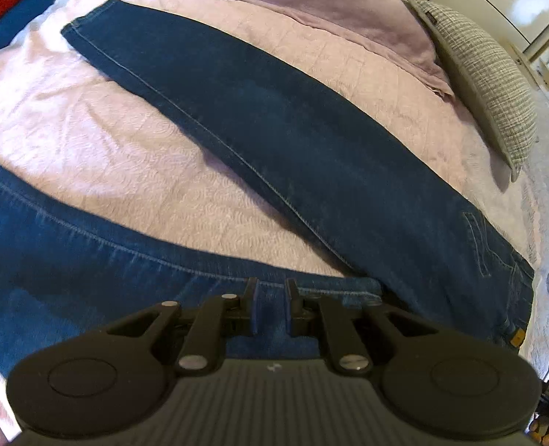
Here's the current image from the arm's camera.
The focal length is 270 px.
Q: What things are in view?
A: Jeans, bedcover, pillows, black gripper
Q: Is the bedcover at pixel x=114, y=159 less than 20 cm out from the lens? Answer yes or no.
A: No.
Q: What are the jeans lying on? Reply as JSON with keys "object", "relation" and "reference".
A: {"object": "jeans", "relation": "on", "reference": "bedcover"}
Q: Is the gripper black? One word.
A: Yes
